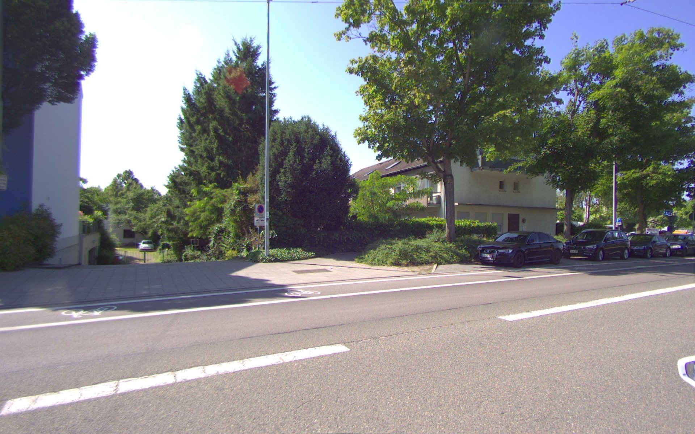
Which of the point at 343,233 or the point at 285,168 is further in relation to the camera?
the point at 343,233

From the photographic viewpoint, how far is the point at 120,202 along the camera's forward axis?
2234 inches

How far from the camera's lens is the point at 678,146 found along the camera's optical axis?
25.4 metres

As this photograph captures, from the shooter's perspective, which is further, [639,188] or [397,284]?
[639,188]

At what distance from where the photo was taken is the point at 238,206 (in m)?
19.5

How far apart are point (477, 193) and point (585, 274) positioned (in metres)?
18.9

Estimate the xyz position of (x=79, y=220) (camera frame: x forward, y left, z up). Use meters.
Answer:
(22.98, 17.47, -0.06)

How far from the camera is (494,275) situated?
11.1m

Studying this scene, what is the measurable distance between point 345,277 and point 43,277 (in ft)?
26.1

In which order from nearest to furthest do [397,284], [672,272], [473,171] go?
[397,284] → [672,272] → [473,171]

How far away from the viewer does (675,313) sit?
6.17 meters

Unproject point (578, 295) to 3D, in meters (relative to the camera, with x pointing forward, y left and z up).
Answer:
(7.53, -4.84, -1.54)

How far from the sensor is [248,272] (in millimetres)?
10887

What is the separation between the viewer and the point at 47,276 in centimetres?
936

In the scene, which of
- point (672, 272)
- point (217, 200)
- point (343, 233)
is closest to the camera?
point (672, 272)

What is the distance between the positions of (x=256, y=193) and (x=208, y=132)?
1256cm

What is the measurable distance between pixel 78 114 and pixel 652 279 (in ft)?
95.3

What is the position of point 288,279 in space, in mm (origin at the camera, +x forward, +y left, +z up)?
(10075, 1750, -1616)

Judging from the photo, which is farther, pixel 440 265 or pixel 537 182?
pixel 537 182

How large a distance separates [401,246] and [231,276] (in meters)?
7.10

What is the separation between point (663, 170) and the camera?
24754 mm

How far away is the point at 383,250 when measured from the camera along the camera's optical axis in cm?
1456

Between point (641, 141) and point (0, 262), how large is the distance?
29970mm
